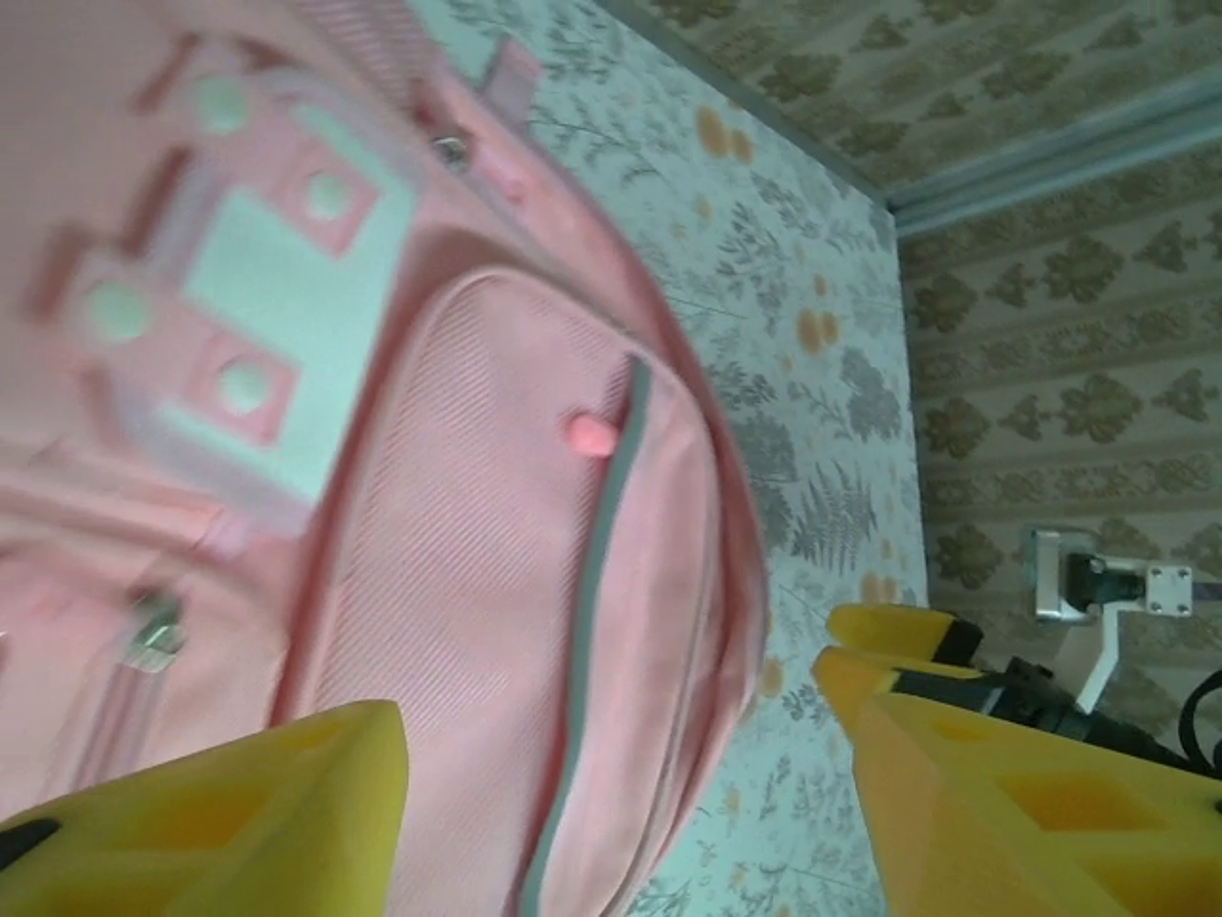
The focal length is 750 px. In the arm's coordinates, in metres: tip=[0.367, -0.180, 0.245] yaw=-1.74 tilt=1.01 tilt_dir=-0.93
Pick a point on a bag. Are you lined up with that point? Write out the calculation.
Bag: at (363, 425)
Where the gripper would land if lowered vertically: (238, 680)
Offset right in the image ~ 0.031 m
Offset up in the image ~ 0.069 m
Image right, in the arm's axes = (cos(yaw), sin(yaw)) = (cos(-1.74), sin(-1.74)) = (-0.168, -0.986)
Image up, in the arm's axes = (-sin(yaw), cos(yaw)) = (0.986, -0.168)
Move = offset right * image right + offset up * image up = 0.031 * (-0.168, -0.986) + 0.069 * (0.986, -0.168) = (0.063, -0.042) m
Goal = tip + move = (0.367, -0.180) + (0.063, -0.042) = (0.430, -0.222) m
Length of the move = sqrt(0.063**2 + (-0.042)**2) = 0.076 m
Lined up (within 0.02 m)? 0.076 >= 0.02, so no
